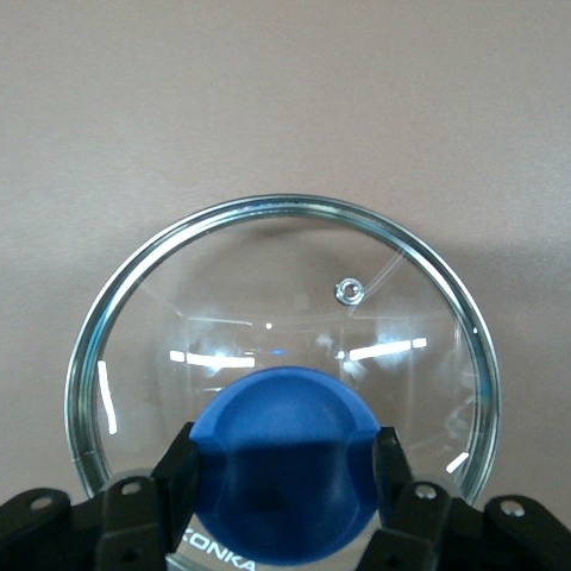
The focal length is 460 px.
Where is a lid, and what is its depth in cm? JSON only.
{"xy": [256, 284], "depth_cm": 22.3}
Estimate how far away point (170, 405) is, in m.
0.223
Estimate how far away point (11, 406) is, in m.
0.238
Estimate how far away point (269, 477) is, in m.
0.142
